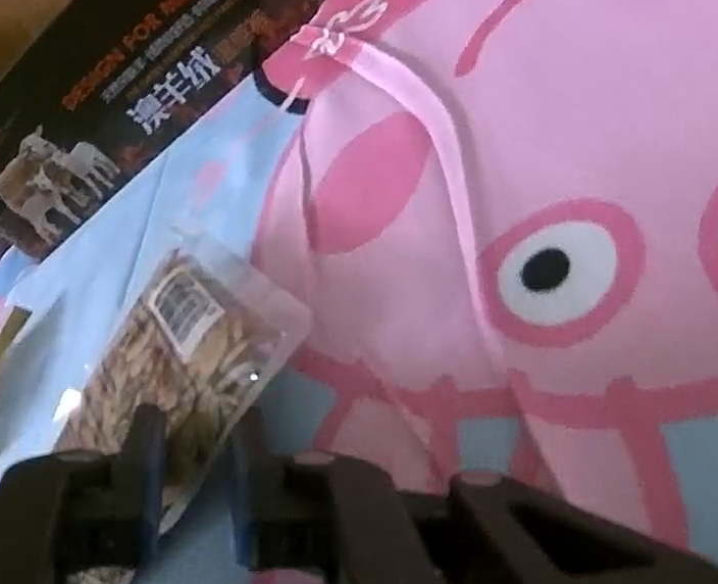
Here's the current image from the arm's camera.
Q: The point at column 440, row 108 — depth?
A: 19.1 cm
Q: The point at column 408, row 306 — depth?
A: 15.6 cm
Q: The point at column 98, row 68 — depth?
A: 32.5 cm
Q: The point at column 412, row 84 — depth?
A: 21.0 cm
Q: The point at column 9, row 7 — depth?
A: 50.8 cm
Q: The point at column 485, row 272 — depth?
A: 14.7 cm
